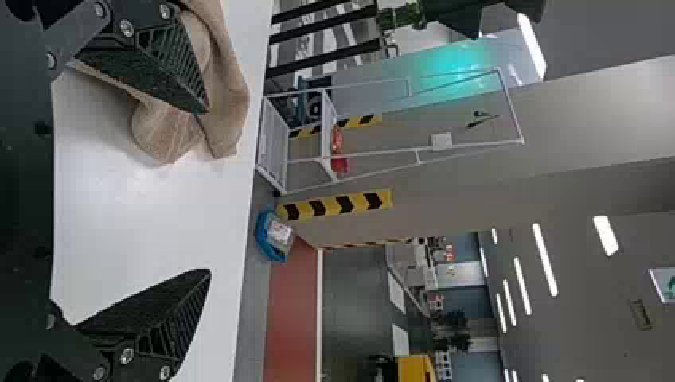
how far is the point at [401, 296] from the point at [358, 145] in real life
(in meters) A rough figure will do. roughly 6.29 m
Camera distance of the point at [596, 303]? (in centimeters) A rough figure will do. roughly 406 cm
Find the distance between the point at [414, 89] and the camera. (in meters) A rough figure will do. roughly 2.45 m
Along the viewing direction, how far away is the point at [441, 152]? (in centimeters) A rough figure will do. roughly 221 cm
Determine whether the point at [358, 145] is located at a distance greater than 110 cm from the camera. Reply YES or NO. YES
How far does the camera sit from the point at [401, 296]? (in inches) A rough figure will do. roughly 312 in
